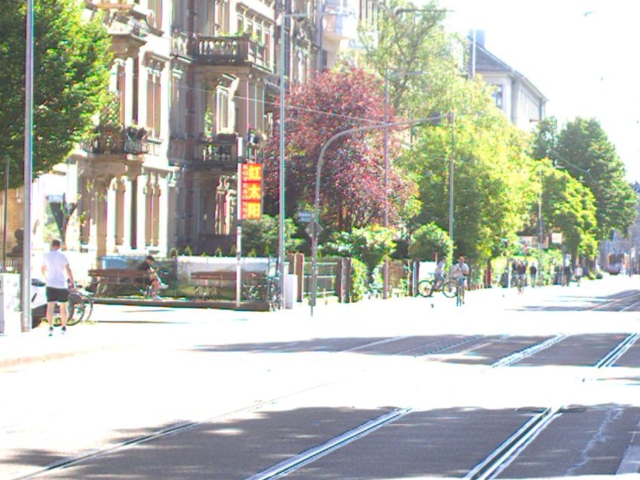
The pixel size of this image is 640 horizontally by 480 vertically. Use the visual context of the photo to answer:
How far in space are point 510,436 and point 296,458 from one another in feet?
9.53

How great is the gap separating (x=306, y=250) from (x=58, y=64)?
97.2ft

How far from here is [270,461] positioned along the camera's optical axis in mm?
18783

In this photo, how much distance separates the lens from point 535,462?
18.9 meters

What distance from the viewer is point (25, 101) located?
188ft

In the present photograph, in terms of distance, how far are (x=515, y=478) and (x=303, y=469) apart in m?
1.54

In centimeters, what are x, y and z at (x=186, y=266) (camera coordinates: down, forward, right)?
(76, 7807, -390)

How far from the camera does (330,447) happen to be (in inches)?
776

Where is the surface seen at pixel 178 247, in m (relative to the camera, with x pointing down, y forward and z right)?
(0.22, 77.92, -4.13)

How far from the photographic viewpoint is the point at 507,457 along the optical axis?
19.4m

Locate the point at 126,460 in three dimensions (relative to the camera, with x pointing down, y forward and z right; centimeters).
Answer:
(153, 1859, -135)

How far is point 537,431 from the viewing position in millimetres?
22148

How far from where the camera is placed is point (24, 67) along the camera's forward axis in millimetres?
57248

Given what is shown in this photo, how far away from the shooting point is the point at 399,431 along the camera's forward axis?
70.4 feet

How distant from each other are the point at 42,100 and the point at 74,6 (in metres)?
2.14

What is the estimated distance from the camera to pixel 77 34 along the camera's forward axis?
57.8 metres

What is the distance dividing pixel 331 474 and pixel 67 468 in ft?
5.72
